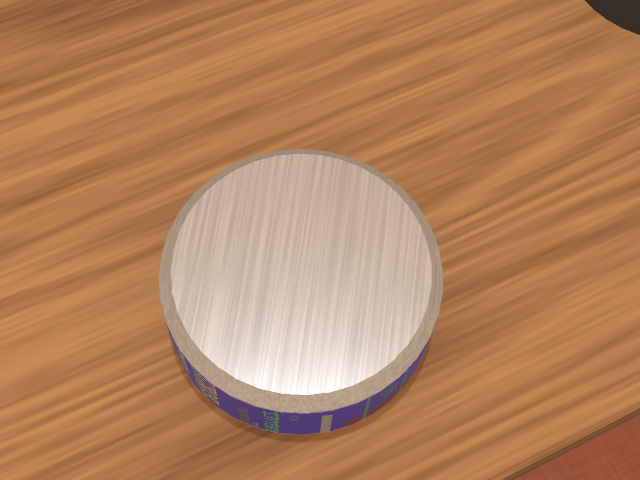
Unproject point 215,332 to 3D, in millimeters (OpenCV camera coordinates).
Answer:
(-30, 26, 277)

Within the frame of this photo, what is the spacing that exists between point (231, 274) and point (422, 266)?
0.185 feet

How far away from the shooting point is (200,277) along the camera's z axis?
0.284 metres

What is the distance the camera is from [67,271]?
0.321 meters

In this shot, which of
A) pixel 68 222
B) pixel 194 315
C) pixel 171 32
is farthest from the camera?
pixel 171 32

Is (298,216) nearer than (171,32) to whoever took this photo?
Yes

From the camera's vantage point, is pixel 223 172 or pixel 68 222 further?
pixel 68 222

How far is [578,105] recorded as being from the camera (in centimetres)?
35.4

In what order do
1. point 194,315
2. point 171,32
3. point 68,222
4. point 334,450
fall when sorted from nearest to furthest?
point 194,315, point 334,450, point 68,222, point 171,32

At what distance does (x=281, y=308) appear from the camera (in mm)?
281

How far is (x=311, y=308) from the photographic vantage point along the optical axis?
28.1cm

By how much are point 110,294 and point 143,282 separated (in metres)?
0.011

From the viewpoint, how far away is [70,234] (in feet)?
1.072

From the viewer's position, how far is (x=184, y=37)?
0.361 metres

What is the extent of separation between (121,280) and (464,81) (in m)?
0.143

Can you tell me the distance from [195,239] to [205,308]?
2.2cm

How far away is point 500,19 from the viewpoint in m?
0.369

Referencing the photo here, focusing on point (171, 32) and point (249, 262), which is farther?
point (171, 32)

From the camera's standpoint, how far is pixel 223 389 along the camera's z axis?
0.274 metres

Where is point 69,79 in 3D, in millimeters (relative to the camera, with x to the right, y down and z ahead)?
(-91, -58, 352)

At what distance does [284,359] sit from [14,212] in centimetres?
11.7

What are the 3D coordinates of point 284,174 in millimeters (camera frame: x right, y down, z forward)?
(-11, -20, 299)
